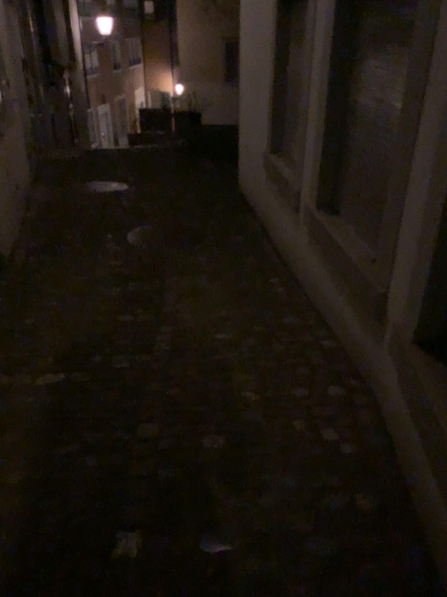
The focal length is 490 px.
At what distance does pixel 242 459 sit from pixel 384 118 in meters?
1.56

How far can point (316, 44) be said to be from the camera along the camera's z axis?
276 centimetres

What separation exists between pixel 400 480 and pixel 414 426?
0.72ft

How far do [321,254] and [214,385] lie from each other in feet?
3.54

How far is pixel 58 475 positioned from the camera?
1.77m

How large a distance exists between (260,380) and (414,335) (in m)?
0.84

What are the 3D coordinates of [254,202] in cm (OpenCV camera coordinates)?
(31, -88, 482)

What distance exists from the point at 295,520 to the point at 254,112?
3622 millimetres

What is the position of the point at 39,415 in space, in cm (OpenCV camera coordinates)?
(-78, 53, 209)

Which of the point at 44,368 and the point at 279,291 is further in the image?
the point at 279,291

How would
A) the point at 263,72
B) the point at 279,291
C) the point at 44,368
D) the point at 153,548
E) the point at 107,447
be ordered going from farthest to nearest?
the point at 263,72 → the point at 279,291 → the point at 44,368 → the point at 107,447 → the point at 153,548

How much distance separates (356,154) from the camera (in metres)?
2.51

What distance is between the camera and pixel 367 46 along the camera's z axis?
2275 millimetres

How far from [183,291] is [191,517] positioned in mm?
1844

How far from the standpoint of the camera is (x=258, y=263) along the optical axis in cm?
374

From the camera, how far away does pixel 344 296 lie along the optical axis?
2.55m

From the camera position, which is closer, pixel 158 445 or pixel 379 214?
pixel 158 445

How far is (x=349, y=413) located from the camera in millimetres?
2066

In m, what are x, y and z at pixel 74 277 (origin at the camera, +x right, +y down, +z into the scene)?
(-1.06, -0.10, 3.50)

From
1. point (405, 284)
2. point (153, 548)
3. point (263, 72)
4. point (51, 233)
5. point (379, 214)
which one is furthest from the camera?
point (51, 233)

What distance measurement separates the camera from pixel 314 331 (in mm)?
2746

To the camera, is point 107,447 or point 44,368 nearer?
point 107,447

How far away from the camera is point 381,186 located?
86.0 inches
